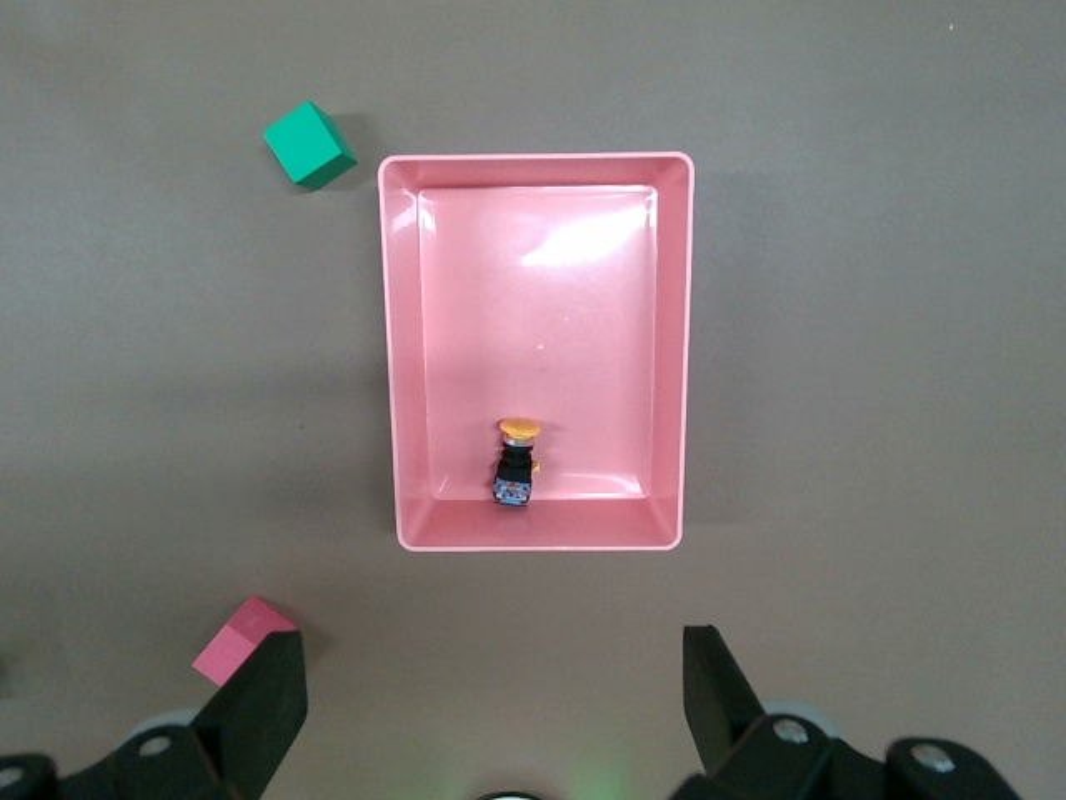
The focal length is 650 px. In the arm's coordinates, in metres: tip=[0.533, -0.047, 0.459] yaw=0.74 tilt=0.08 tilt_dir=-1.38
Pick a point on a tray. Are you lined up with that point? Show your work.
Tray: pixel (535, 162)
Going straight down, the gripper lands at: (540, 376)
Offset right in the picture ~ -0.002 m
Offset up in the picture ~ 0.180 m
Picture right, in the arm's axes = (cos(yaw), sin(yaw)) = (cos(0.74), sin(0.74)) = (0.738, 0.674)
Picture up, in the arm's axes = (-sin(yaw), cos(yaw)) = (-0.674, 0.738)
Move = offset right * picture right + offset up * picture up = -0.002 * (0.738, 0.674) + 0.180 * (-0.674, 0.738) = (-0.123, 0.131) m
Target = tip + move = (0.533, -0.047) + (-0.123, 0.131) = (0.410, 0.084) m
Length of the move = sqrt((-0.123)**2 + 0.131**2) = 0.180 m
Lined up (within 0.02 m)? 0.180 >= 0.02, so no
